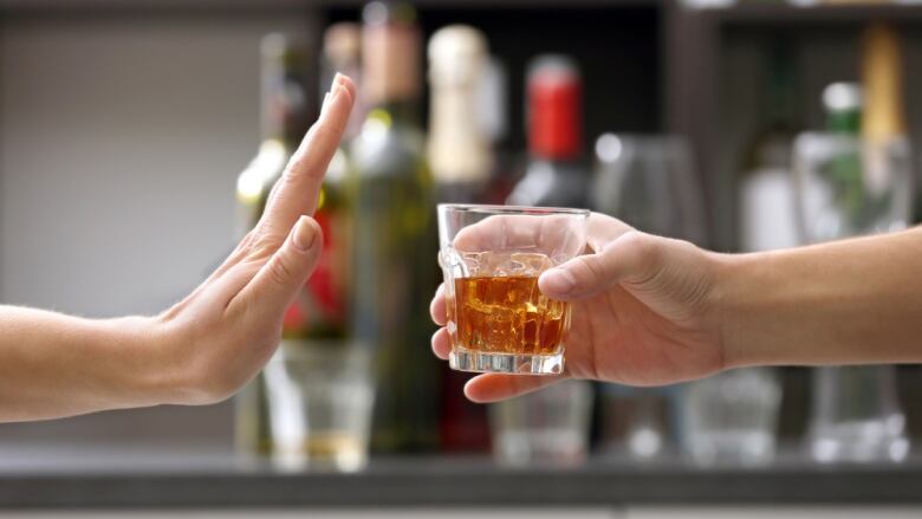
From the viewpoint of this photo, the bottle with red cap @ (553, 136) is 5.5 feet away.
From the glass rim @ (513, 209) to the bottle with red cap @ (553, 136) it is 2.3 feet.
